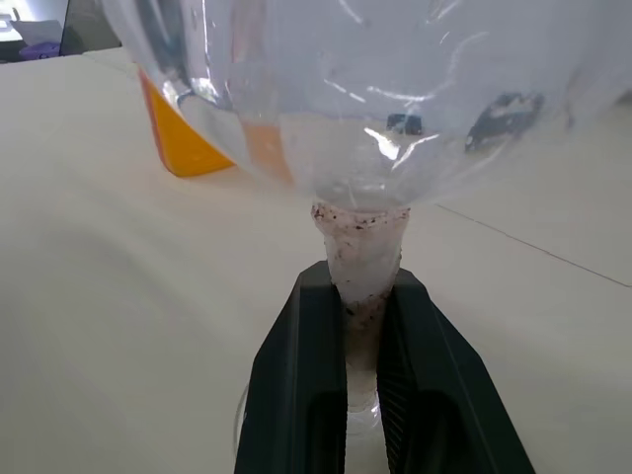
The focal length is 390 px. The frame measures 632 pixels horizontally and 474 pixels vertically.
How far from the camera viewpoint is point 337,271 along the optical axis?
0.07 m

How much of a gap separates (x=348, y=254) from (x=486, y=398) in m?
0.03

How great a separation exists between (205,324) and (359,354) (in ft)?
0.28

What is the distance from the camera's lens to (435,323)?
6.9 centimetres

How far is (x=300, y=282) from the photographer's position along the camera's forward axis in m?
0.07

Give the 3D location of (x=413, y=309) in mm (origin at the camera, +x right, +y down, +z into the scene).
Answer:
(19, 13, 70)

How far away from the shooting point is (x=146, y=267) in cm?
17.4

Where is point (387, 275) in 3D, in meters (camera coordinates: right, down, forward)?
(0.014, 0.007, 0.070)

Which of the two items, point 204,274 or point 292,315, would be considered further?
point 204,274

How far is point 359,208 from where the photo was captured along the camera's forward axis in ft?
0.20

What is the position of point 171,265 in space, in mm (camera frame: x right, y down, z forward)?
(-62, 13, 175)

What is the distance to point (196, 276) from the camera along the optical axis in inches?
6.59

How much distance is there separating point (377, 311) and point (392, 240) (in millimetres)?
15

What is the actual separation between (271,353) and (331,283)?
1.8cm

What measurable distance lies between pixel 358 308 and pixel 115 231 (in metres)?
0.16

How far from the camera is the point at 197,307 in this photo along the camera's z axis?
0.15 meters

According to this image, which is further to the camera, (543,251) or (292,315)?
(543,251)

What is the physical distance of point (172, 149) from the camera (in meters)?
0.23

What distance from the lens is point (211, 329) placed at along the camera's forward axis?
0.471ft
